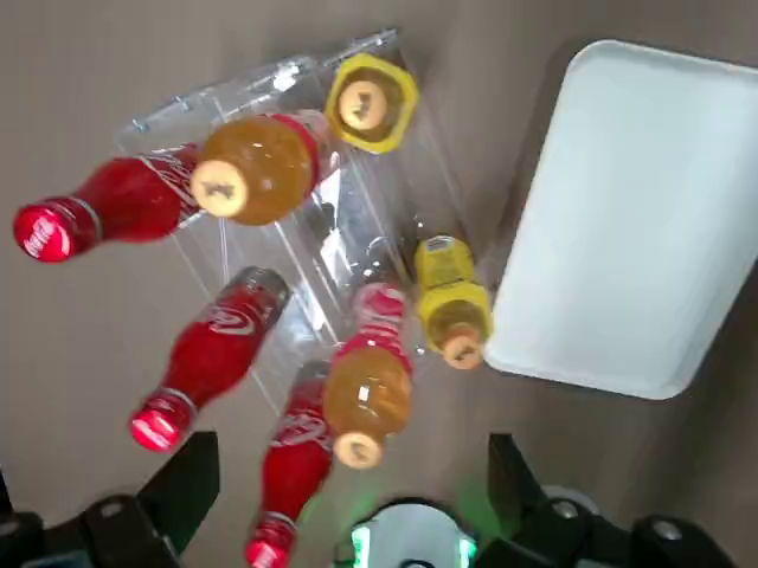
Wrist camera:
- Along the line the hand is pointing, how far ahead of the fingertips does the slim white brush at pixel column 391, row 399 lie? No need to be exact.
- I can't tell, because I don't see any slim white brush.
- How far back from the lens is the colas at pixel column 201, row 361? No need to be exact.
- 28 centimeters
